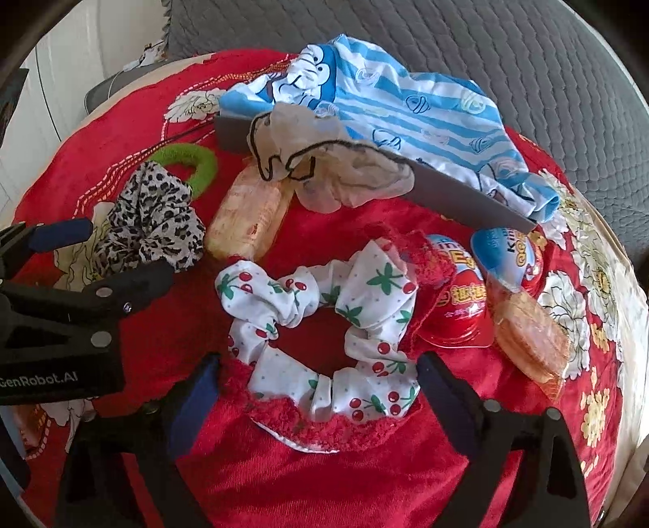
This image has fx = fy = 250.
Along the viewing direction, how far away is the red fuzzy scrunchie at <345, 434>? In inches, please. 4.0 inches.
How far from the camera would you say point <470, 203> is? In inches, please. 5.9 inches.
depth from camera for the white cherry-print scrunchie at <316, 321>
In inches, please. 5.2 inches.
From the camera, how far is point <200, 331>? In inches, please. 4.9 inches.
